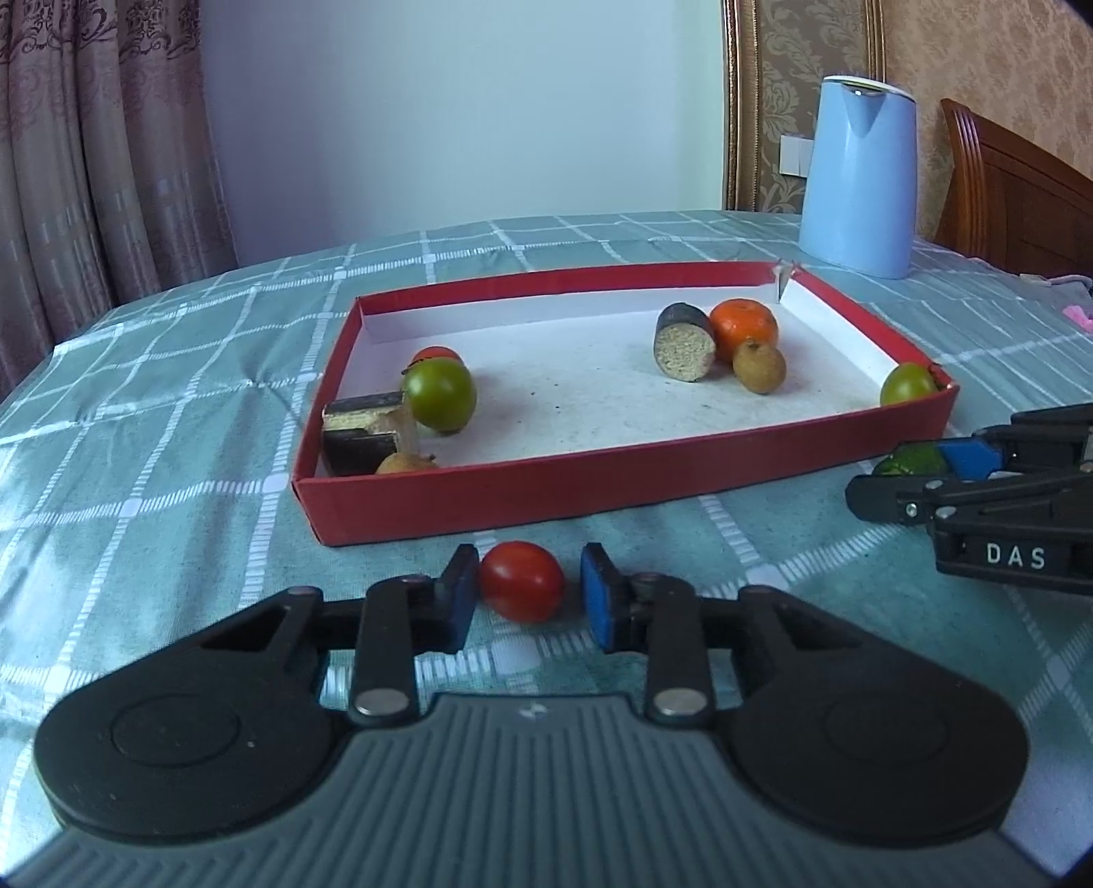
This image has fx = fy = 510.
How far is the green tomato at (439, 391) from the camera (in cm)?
23.2
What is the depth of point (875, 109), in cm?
36.7
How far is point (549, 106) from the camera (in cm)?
95.7
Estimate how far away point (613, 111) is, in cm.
95.4
